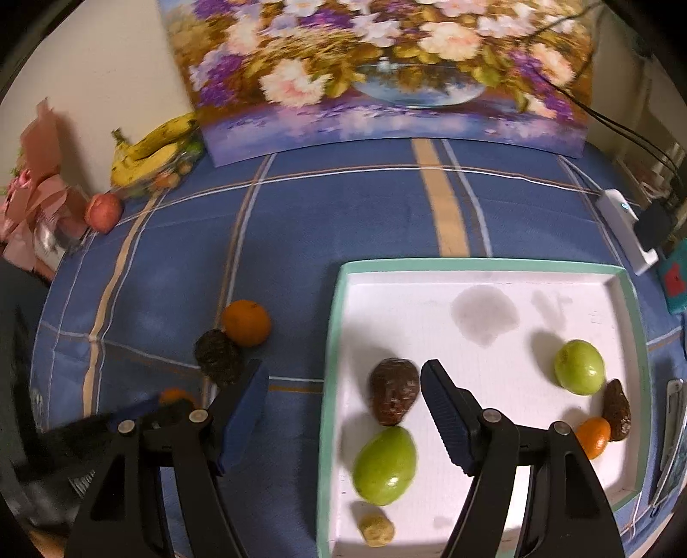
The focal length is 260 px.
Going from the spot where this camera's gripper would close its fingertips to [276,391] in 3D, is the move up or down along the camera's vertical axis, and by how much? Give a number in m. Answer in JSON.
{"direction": "down", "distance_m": 0.037}

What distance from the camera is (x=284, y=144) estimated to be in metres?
0.31

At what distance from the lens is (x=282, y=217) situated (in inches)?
10.15

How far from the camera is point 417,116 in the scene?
0.27 metres

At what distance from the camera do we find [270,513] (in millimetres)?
143

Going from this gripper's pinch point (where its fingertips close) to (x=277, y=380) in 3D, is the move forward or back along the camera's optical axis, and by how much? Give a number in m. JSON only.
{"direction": "forward", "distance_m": 0.061}

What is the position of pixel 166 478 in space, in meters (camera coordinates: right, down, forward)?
(-0.163, 0.171, 0.159)

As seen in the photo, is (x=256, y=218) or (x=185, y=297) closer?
(x=185, y=297)

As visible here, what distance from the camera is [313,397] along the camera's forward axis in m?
0.18

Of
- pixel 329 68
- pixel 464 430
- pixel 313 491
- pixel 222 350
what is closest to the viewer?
pixel 464 430

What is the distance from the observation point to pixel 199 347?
7.21 inches

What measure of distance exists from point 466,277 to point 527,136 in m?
0.27

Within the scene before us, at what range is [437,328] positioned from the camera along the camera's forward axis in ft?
0.61

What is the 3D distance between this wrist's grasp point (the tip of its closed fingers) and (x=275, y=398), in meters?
0.09

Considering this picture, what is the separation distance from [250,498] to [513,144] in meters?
0.50

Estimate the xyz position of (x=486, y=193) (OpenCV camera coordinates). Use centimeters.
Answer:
(15.1, -10.6, 23.1)

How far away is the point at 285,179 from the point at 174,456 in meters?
0.30

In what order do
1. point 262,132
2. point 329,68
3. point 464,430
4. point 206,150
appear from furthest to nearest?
point 206,150, point 262,132, point 329,68, point 464,430

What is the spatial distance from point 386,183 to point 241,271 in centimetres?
17.1

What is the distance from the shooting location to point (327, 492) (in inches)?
5.19

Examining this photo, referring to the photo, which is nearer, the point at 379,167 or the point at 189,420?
the point at 189,420

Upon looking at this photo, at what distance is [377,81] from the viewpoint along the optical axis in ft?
0.78

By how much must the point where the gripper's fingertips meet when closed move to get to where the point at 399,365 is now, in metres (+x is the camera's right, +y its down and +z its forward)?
(0.034, 0.007, 0.024)

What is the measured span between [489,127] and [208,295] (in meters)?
0.40

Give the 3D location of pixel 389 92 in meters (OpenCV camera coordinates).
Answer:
(0.057, -0.246, 0.248)

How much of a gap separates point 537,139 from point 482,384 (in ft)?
1.15

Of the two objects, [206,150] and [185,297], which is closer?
[185,297]
